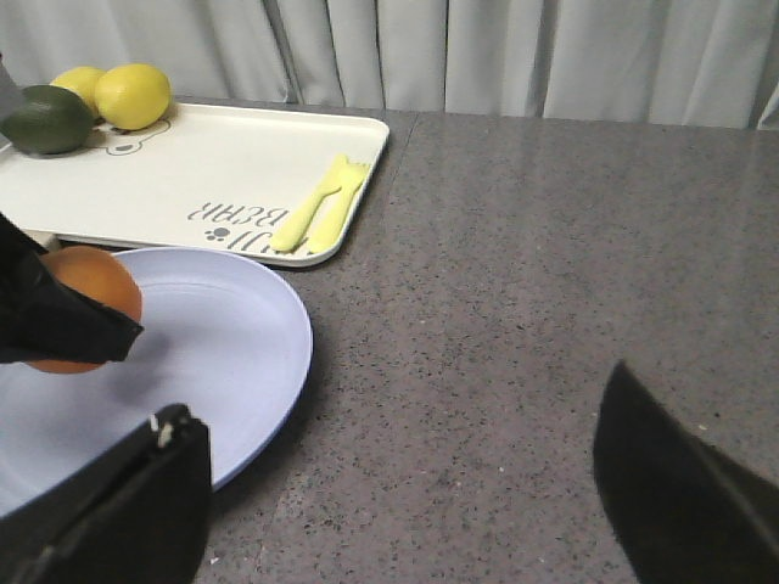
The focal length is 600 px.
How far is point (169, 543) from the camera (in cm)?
10.0
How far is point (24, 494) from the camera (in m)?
0.314
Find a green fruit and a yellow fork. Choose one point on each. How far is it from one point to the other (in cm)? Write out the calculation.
Green fruit: pixel (48, 121), depth: about 58.6 cm
Yellow fork: pixel (318, 201), depth: about 53.6 cm
Difference in the image plane: about 27.9 cm
Depth difference = 58.6 - 53.6 = 5.0 cm
Total distance = sqrt(difference in the image plane^2 + depth difference^2) = sqrt(27.9^2 + 5.0^2) = 28.3 cm
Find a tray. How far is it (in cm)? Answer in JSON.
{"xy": [184, 169], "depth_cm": 59.4}
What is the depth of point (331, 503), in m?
0.313
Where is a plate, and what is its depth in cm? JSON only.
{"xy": [230, 353], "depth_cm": 39.3}
